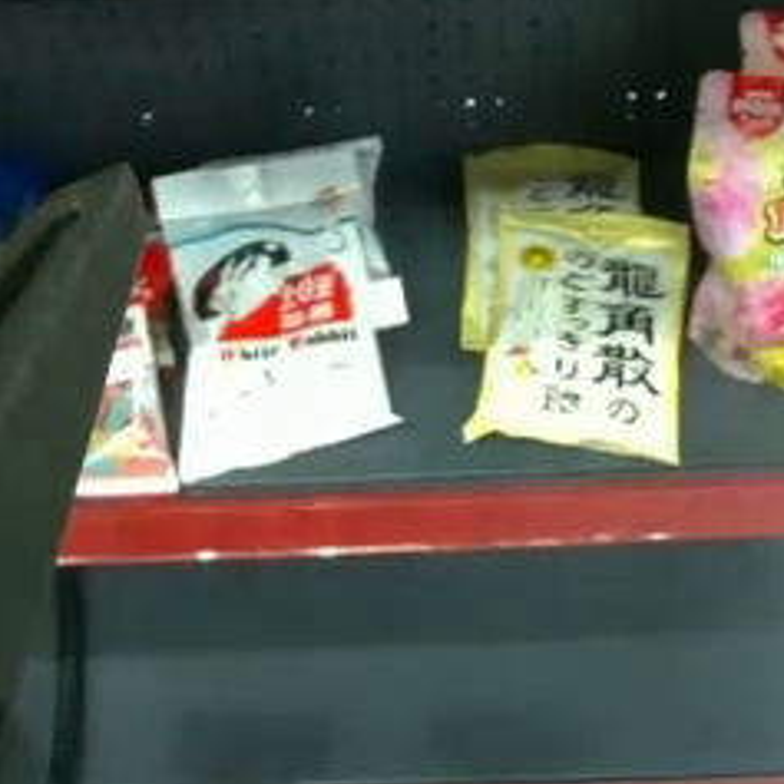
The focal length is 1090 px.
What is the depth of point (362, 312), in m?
0.723
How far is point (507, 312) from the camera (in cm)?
73.2
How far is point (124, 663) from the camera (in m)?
1.020
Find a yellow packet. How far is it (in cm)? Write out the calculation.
Position in the image: (580, 375)
Edge pixels: (494, 320), (675, 342)
Apparent size = √((675 − 494)² + (342 − 320)²) = 182 px
Real size ≈ 12.1 cm
Distance from the camera = focal length × real size / apparent size = 1090 × 12.1 / 182 = 72.5 cm
